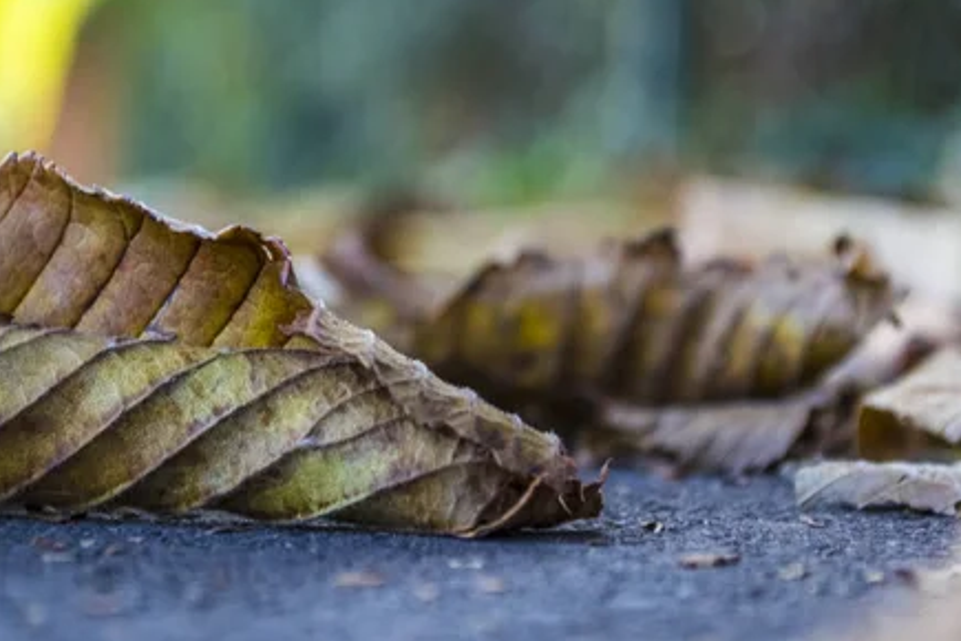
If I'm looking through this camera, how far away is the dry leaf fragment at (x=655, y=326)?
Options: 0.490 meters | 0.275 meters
0.490 meters
